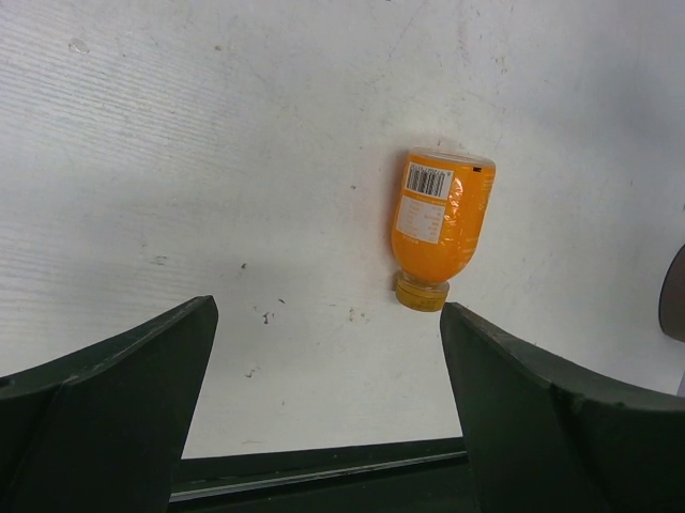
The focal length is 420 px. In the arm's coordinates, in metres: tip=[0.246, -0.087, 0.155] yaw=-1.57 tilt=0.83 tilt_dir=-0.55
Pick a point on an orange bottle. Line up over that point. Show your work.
Orange bottle: pixel (445, 187)
Spot straight below the gripper: (225, 247)
Error right in the image ≈ 0.131 m
Error up in the image ≈ 0.039 m
Image right, in the arm's axes = (cos(yaw), sin(yaw)) = (cos(-1.57), sin(-1.57)) = (0.001, -1.000)
Image up, in the arm's axes = (-sin(yaw), cos(yaw)) = (1.000, 0.001)
Move = error right × image right + error up × image up = 0.131 × (0.001, -1.000) + 0.039 × (1.000, 0.001) = (0.039, -0.131) m
New position = tip + move = (0.246, -0.087) + (0.039, -0.131) = (0.285, -0.218) m
Length of the move = √(0.039² + (-0.131)²) = 0.137 m
Lined up to begin with (within 0.02 m)? 0.137 ≥ 0.02, so no
